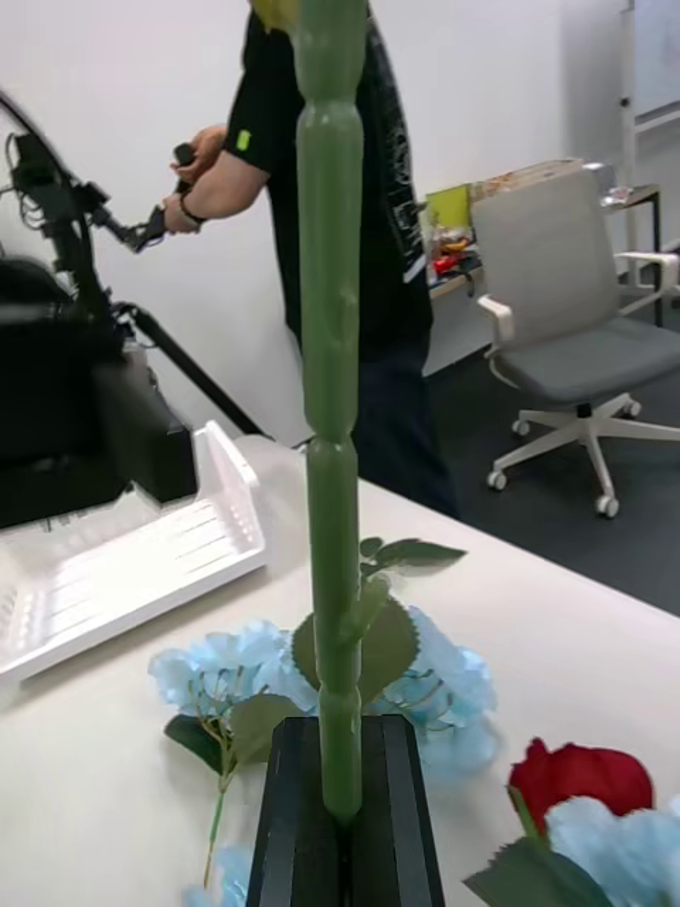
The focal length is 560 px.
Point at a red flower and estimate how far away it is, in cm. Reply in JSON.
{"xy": [541, 780], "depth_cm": 31.6}
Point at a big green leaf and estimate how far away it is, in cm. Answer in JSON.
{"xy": [254, 726], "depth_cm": 39.2}
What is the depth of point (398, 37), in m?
2.24
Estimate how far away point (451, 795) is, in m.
0.39
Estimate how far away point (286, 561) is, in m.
0.69
